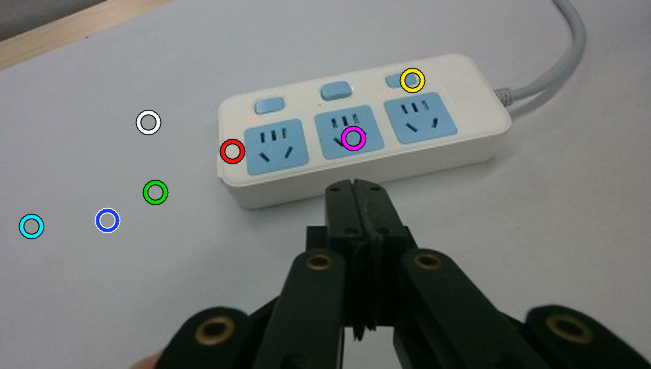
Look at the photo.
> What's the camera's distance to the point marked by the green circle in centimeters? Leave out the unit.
21.4
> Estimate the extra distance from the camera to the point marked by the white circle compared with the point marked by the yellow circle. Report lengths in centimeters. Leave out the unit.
3.7
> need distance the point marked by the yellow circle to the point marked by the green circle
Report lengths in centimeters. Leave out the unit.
17.9
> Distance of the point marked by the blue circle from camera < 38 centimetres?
Yes
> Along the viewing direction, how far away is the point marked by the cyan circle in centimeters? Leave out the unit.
20.6
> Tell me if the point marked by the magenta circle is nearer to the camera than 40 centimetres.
Yes
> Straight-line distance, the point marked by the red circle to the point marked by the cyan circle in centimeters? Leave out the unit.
13.9
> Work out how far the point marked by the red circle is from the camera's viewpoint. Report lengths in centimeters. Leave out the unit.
19.0
